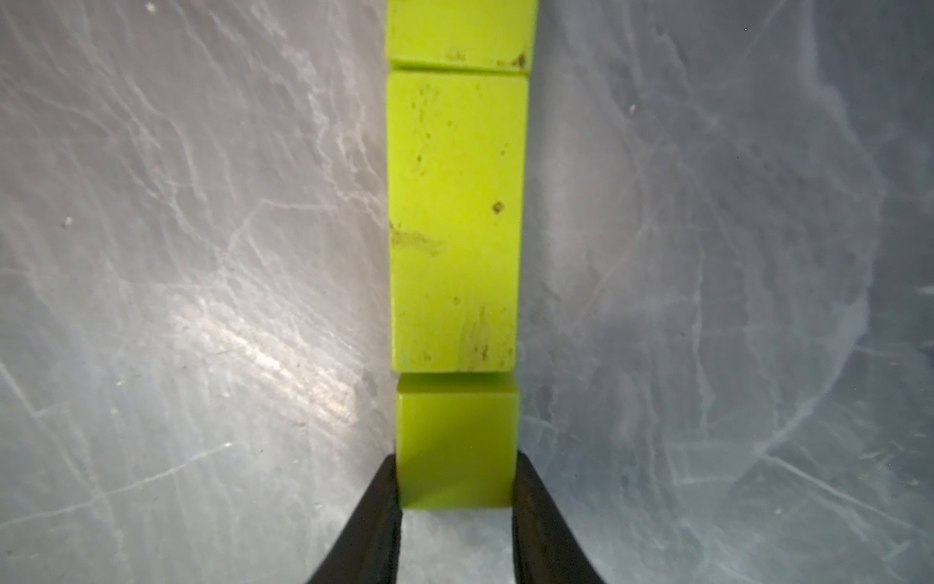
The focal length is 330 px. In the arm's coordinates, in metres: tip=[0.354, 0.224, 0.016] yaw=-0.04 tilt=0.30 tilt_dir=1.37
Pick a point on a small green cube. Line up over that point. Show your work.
Small green cube: pixel (458, 445)
Going straight down, the gripper lands at: (459, 472)
Error right in the image ~ -0.002 m
Error up in the image ~ 0.017 m
Image right, in the arm's axes = (cos(yaw), sin(yaw)) = (cos(-0.04), sin(-0.04)) = (0.999, -0.040)
Image up, in the arm's axes = (-sin(yaw), cos(yaw)) = (0.040, 0.999)
Move = error right * image right + error up * image up = -0.002 * (0.999, -0.040) + 0.017 * (0.040, 0.999) = (-0.001, 0.017) m
Goal = tip + move = (0.354, 0.224) + (-0.001, 0.017) = (0.353, 0.241) m
Length of the move = sqrt((-0.001)**2 + 0.017**2) = 0.017 m
Lined up to begin with (within 0.02 m)? 0.017 < 0.02, so yes
